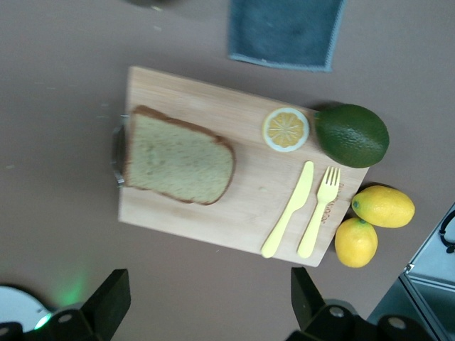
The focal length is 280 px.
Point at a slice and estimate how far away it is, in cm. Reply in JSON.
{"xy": [178, 159], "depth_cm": 36.5}
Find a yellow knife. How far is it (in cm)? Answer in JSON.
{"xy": [299, 197], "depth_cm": 39.0}
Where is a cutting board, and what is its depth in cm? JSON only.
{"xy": [239, 222], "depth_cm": 41.9}
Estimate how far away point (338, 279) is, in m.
0.460
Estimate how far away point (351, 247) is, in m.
0.384
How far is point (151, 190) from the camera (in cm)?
41.0
